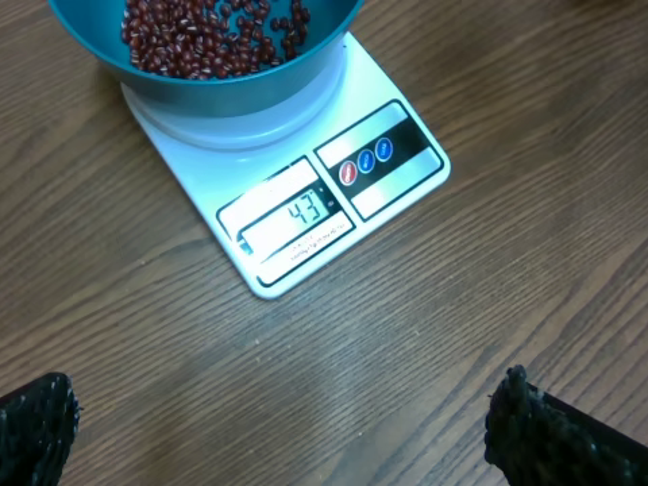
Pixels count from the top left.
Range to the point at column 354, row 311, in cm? 27.4
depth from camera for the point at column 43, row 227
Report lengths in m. 0.268
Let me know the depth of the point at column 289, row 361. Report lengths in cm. 26.2
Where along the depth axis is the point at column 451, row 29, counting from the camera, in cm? 33.5
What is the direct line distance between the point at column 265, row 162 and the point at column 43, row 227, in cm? 14.9
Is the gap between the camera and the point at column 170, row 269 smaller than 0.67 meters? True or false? True.
